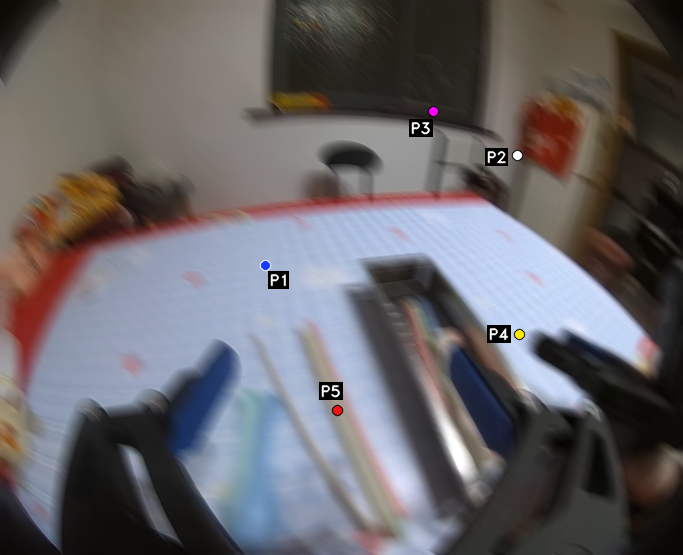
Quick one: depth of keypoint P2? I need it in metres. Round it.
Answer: About 1.6 m.
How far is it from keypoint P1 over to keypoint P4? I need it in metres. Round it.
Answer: Somewhere around 0.4 m.
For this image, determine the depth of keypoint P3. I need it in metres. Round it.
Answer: Approximately 1.3 m.
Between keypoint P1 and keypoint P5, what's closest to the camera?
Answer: Pretty sure it's keypoint P5.
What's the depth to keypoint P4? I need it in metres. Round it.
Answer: It's about 0.3 m away.
